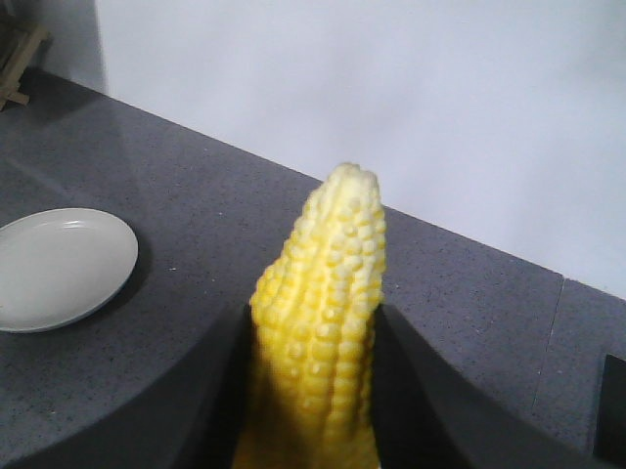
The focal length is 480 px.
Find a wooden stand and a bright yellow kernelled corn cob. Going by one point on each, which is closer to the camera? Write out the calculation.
Wooden stand: at (21, 36), depth ≈ 93.0 cm
Bright yellow kernelled corn cob: at (316, 298), depth ≈ 10.3 cm
Comparison: 10.3 < 93.0
Closer: bright yellow kernelled corn cob
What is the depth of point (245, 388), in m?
0.079
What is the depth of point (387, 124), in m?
0.642
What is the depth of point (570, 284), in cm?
60.6
